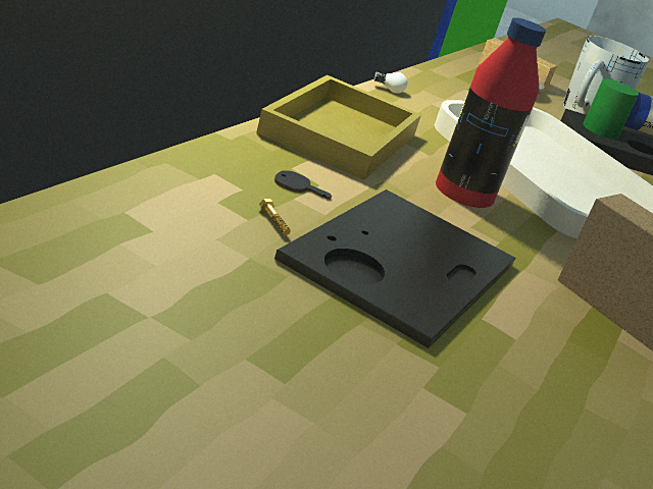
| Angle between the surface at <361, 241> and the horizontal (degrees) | 0 |
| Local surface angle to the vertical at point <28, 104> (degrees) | 0 |
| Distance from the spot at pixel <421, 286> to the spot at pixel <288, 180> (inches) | 6 |
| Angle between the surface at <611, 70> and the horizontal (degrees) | 88 |
